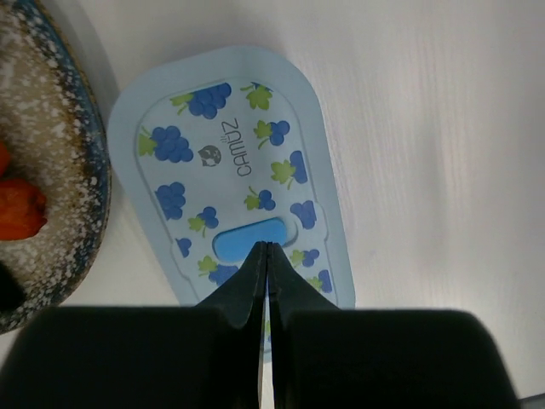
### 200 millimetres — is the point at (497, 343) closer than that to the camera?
nope

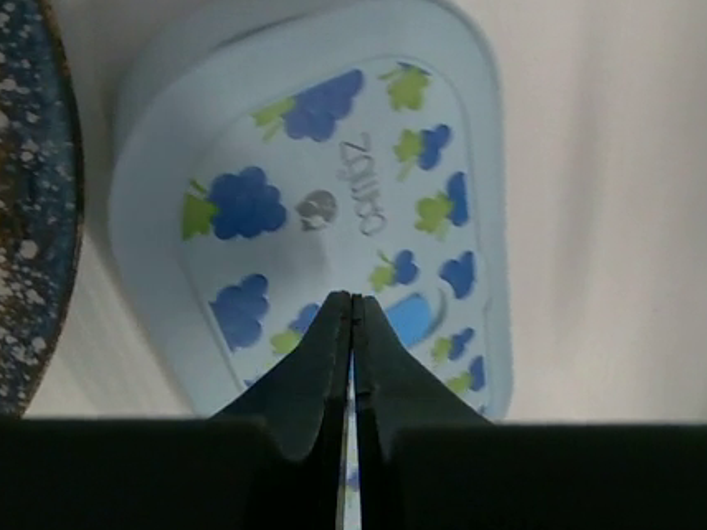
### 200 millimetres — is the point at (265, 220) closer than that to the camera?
yep

